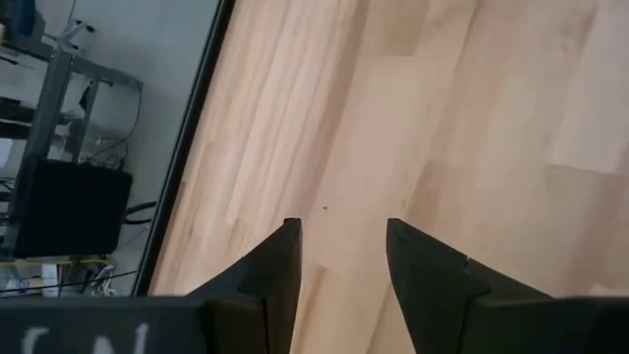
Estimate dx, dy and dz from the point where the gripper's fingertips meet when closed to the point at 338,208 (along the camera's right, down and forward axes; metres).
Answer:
(0.014, 0.012, 0.243)

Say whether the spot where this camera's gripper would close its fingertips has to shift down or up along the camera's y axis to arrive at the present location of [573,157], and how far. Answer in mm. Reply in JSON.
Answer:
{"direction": "up", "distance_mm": 36}

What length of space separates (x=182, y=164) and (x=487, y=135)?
45.3 centimetres

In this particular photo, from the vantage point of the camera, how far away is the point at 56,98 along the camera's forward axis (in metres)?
2.128

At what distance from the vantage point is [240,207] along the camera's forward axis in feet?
1.447

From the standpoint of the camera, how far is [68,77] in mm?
2183

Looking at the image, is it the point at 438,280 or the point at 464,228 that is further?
the point at 464,228

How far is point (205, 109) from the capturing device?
525 mm

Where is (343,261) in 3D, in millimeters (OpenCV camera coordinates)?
(28, 86, 338)

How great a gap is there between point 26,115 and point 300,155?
9.947ft

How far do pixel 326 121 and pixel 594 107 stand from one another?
24.4 cm

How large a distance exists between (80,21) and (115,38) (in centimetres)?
105.8

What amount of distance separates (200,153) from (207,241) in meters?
0.142

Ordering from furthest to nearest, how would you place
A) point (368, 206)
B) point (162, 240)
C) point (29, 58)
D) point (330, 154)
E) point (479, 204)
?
1. point (29, 58)
2. point (162, 240)
3. point (330, 154)
4. point (368, 206)
5. point (479, 204)

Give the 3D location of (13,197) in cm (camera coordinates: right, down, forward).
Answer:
(-197.9, 10.9, 205.3)

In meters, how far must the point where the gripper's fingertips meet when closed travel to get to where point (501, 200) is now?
0.212

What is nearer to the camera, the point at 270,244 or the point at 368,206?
the point at 270,244

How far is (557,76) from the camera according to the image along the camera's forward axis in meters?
0.256

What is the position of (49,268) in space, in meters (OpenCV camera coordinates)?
(-2.032, 0.672, 2.392)

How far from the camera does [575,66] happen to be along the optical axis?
250mm

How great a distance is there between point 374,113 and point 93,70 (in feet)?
9.078

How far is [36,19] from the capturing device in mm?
2902

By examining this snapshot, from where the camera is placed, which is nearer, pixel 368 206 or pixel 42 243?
pixel 368 206

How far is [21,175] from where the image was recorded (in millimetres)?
2034

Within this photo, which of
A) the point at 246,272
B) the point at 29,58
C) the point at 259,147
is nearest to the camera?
the point at 246,272

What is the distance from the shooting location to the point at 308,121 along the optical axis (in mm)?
396

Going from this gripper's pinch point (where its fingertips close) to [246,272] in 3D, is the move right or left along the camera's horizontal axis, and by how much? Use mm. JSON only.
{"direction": "left", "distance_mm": 25}
